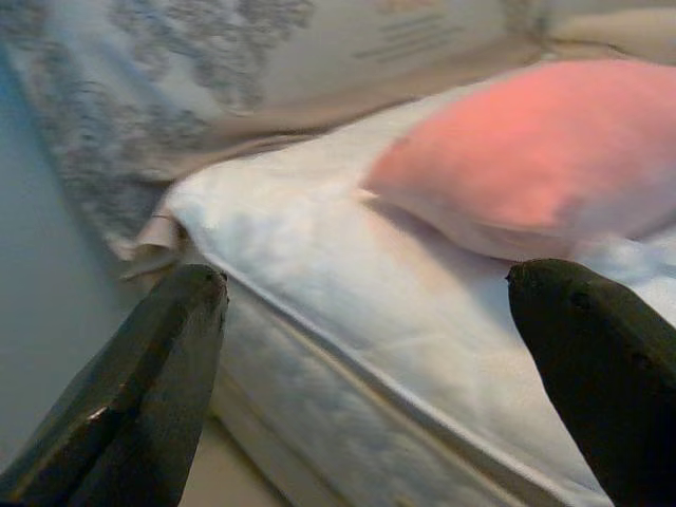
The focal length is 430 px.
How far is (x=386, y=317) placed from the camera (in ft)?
1.292

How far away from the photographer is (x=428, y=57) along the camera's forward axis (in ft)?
3.372

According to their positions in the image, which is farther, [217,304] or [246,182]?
[246,182]

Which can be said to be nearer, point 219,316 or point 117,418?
point 117,418

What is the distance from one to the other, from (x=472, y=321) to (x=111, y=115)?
1.887 feet

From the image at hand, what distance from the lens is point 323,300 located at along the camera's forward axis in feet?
1.440

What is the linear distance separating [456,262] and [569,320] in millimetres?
336

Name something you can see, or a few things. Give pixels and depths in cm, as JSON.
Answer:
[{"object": "pink pillow", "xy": [527, 158], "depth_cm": 32.7}]

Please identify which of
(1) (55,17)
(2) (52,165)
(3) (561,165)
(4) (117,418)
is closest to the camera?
(4) (117,418)

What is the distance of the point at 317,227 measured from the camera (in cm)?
50.6

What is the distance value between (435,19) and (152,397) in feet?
3.738

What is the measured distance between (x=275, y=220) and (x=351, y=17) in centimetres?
55.6

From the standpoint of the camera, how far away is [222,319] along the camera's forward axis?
10.2 cm

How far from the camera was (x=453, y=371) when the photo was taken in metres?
0.341

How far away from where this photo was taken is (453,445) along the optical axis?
1.108 feet

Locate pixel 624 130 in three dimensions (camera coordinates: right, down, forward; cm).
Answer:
(22.9, -9.6, 34.5)

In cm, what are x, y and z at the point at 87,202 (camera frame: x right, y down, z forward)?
(-38.9, -7.3, 65.8)

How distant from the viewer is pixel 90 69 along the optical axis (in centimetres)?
60.1
